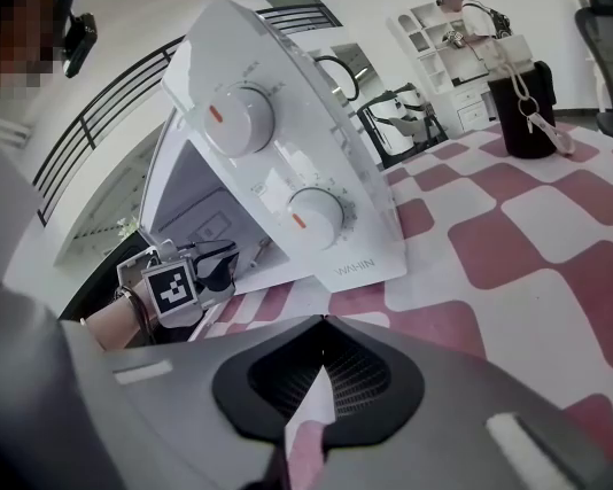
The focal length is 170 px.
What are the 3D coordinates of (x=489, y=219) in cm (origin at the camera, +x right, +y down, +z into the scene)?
(17.6, -2.3, 11.3)

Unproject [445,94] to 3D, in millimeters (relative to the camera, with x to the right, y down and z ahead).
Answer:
(1472, -1658, 1127)

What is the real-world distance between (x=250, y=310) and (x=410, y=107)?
296.4 centimetres

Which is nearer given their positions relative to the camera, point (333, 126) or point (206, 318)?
point (333, 126)

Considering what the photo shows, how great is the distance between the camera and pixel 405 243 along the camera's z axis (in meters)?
0.17

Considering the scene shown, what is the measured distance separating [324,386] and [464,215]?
0.708 feet

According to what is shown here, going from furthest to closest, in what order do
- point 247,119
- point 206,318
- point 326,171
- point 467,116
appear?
1. point 467,116
2. point 206,318
3. point 326,171
4. point 247,119

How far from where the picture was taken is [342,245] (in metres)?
0.13

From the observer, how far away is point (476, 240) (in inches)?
4.43

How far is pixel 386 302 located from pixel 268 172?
0.14m

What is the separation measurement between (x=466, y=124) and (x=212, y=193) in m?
2.32

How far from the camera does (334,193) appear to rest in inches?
4.09

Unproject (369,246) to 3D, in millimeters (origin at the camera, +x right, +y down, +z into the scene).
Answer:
(46, 1, 121)

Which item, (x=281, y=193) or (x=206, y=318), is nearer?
(x=281, y=193)

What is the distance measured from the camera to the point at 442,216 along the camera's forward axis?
16.2 cm

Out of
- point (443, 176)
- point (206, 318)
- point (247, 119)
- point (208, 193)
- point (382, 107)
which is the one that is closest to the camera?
point (247, 119)

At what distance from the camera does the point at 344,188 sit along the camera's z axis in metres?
0.10

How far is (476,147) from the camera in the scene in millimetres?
196

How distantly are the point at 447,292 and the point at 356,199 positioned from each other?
0.338ft

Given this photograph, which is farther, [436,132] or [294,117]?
[436,132]

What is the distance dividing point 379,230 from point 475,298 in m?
0.09

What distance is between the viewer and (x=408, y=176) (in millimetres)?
291

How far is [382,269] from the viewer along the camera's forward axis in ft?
0.43
